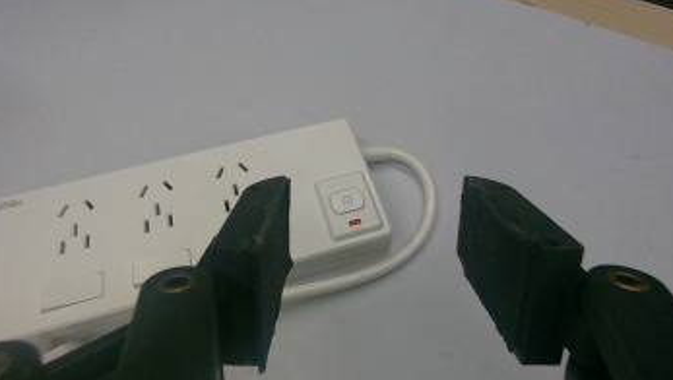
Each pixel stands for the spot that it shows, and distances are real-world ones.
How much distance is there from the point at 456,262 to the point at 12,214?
0.822 ft

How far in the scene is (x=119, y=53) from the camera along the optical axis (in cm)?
33.6

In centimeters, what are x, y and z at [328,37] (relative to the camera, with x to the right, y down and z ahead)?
(-0.6, -12.5, 34.3)

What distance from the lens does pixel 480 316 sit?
0.23 meters

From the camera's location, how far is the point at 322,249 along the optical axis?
22.1cm

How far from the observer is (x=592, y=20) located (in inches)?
14.49

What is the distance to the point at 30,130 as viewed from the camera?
29.5 cm

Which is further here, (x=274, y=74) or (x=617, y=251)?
(x=274, y=74)

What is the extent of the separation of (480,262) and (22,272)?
23.0cm

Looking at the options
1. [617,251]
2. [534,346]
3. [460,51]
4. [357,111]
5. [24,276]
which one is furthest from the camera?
[460,51]

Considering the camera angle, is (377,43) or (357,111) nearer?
(357,111)

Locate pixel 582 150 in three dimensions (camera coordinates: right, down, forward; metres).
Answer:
(0.166, -0.027, 0.282)

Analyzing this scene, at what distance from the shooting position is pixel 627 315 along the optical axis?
0.06 meters

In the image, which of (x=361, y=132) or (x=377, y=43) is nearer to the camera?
(x=361, y=132)

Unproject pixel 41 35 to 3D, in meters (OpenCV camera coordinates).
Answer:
(-0.246, -0.129, 0.348)

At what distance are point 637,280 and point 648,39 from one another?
389 mm

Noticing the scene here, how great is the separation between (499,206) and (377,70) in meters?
0.26

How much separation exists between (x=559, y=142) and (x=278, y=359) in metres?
0.23

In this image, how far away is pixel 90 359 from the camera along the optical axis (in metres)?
0.06

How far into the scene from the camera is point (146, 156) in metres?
0.28

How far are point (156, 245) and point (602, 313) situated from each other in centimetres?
21.0

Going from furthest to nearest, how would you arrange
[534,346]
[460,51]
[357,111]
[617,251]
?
1. [460,51]
2. [357,111]
3. [617,251]
4. [534,346]

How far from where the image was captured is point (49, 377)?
0.06 meters
